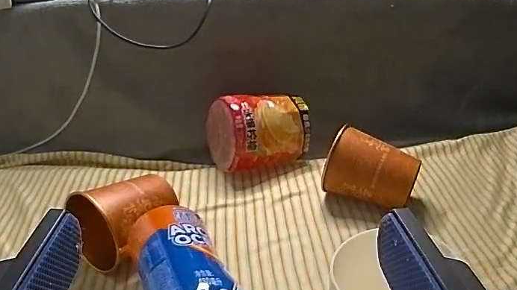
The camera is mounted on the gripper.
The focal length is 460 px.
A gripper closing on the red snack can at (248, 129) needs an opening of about 7.8 cm.
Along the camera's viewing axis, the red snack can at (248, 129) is 47.9 cm out.
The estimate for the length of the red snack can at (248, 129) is 11.7 cm.
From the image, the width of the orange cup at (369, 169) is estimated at 5.9 cm.
